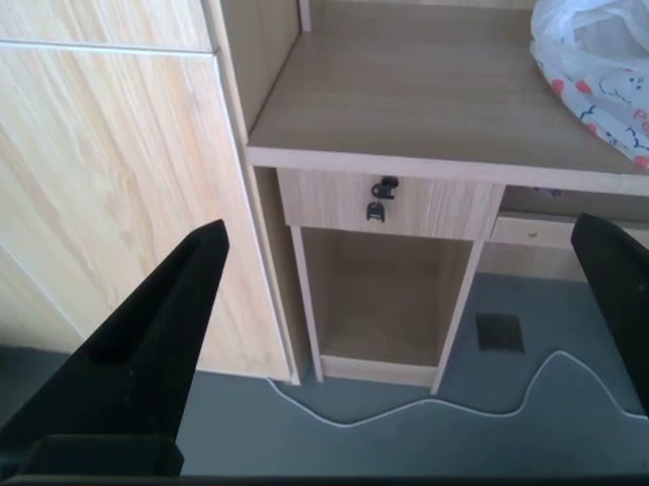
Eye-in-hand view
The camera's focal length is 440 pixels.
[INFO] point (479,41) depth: 73 cm
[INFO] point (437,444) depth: 98 cm
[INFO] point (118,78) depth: 52 cm
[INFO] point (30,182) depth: 66 cm
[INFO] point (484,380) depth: 106 cm
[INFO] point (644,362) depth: 9 cm
